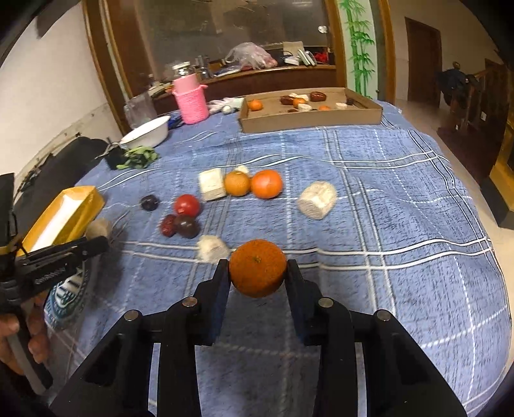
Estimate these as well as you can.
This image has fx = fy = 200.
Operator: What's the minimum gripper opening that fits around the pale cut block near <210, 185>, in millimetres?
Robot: 28
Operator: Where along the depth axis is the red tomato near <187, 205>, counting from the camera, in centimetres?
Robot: 20.7
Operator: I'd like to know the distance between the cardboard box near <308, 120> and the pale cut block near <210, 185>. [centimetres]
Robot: 23.4
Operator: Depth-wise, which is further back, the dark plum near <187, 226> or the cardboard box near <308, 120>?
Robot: cardboard box
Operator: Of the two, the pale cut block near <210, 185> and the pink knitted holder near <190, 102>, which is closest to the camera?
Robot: pale cut block
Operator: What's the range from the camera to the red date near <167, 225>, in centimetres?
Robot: 20.3
